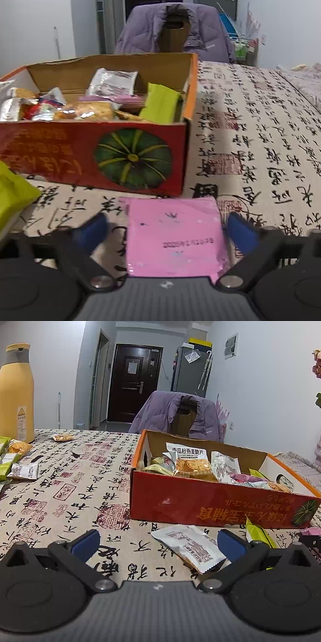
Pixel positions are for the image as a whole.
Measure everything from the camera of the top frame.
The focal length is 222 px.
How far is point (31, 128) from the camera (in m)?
0.147
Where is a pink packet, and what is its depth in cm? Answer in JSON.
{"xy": [174, 235], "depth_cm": 11.9}
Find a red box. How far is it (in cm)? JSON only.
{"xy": [63, 152], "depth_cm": 16.1}
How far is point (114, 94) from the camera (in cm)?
31.2
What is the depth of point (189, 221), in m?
0.126
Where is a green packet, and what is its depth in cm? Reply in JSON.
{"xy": [161, 103], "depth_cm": 25.0}
